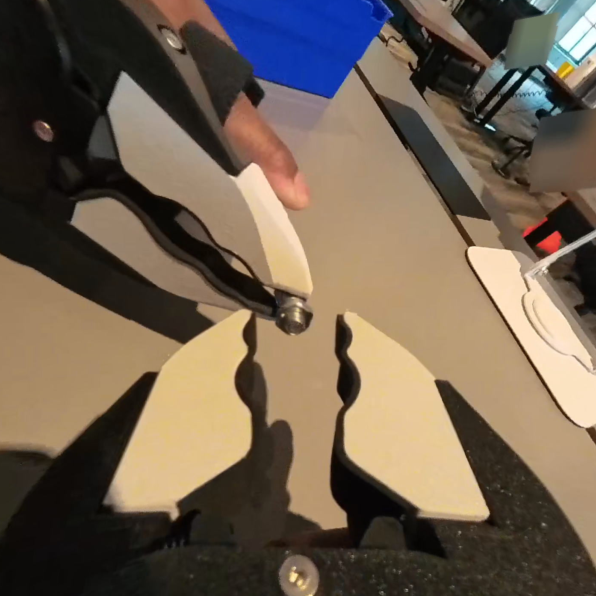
Input: I'd like to know the distance between the nut at (293, 317) and the grey table at (374, 192). No need to be exact. Say it as you would aloud.
Output: thirty centimetres
Input: What's the camera's distance to the grey table at (374, 192)? No need to be exact. Say it as you would aloud.
Output: forty centimetres
Input: Which one is closer up, the nut at (293, 317) or pixel (488, 291)?
Output: the nut at (293, 317)
Input: I'd like to know which is nearer the camera: pixel (365, 509) or pixel (411, 373).
Output: pixel (365, 509)
Input: What's the distance to pixel (475, 266) from the camera position? No need to be exact. Say it as you would aloud.
Output: forty centimetres
Input: How much deeper does pixel (552, 449) sit in the image than pixel (67, 309)? No need to be exact. Say it as you would aloud.
Output: twelve centimetres
Input: For this image, determine the depth of pixel (229, 422). No need to be exact. Say it as you would aloud.
Output: seven centimetres
